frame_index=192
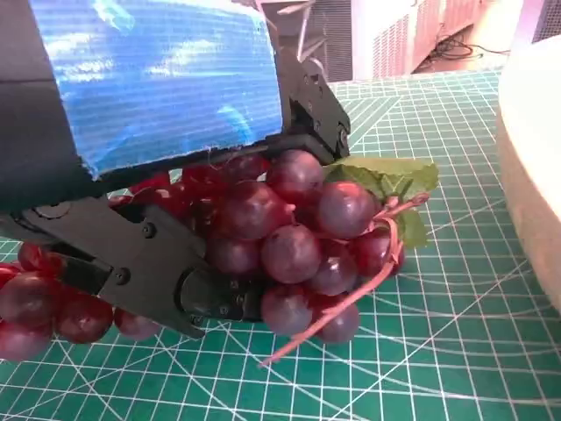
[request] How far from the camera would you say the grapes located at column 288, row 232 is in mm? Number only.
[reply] 102
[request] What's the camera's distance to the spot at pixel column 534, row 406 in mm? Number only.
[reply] 104
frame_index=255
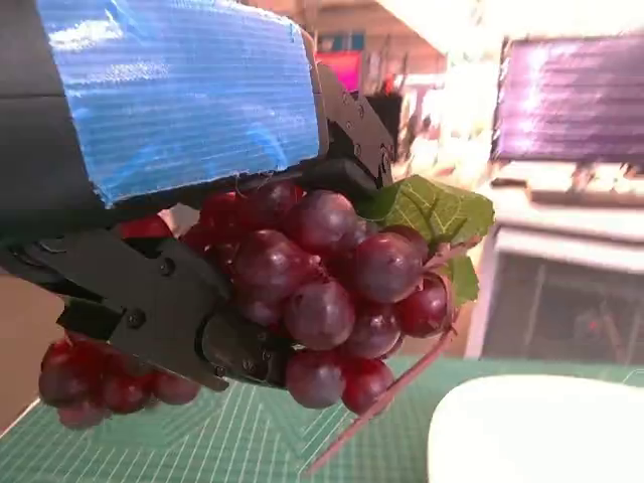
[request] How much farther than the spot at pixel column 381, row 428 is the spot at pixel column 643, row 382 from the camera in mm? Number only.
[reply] 67
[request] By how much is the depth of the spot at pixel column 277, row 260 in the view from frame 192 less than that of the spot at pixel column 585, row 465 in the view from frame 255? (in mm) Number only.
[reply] 177
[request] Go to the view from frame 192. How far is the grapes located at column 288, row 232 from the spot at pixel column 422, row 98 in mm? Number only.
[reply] 233
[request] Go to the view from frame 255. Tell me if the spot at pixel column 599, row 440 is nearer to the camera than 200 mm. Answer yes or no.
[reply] no
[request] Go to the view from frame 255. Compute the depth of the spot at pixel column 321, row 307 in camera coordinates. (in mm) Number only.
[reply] 94
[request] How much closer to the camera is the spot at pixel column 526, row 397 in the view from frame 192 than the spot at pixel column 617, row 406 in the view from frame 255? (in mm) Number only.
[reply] 176
